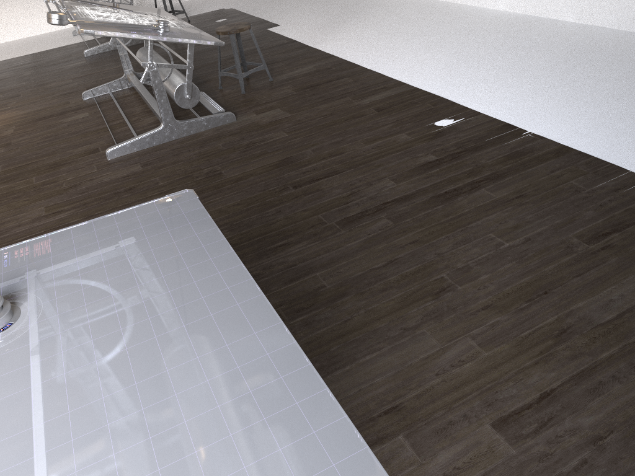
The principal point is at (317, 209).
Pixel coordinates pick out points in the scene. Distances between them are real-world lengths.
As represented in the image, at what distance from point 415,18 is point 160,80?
11.4ft

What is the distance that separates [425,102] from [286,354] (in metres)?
3.28

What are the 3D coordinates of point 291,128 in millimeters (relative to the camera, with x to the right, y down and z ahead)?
(-184, -577, 3921)

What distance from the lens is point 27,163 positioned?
4.08 metres

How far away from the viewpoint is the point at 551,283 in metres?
2.16

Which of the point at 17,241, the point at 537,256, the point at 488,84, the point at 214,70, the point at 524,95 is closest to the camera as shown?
the point at 537,256

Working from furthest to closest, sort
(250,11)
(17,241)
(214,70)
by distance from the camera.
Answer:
(250,11), (214,70), (17,241)

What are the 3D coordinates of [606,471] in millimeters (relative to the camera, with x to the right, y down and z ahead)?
(787, 714, 1495)

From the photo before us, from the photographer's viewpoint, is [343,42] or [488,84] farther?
[343,42]

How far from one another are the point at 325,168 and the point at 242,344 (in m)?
2.34

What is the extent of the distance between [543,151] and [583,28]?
2541 mm

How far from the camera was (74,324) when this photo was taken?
1.13m

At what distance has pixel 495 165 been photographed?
304cm

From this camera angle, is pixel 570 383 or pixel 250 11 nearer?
pixel 570 383

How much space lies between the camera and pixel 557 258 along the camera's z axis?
229 centimetres

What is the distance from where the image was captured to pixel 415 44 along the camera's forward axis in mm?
5314

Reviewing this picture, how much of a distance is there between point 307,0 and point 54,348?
7.79 meters

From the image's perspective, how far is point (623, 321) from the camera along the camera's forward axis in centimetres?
194

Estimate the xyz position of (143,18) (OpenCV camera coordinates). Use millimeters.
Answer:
(-1397, -1535, 4411)

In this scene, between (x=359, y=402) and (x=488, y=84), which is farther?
(x=488, y=84)

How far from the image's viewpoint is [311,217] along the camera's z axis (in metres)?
2.85

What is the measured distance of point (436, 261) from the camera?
7.83 feet

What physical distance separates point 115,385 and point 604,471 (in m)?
1.32
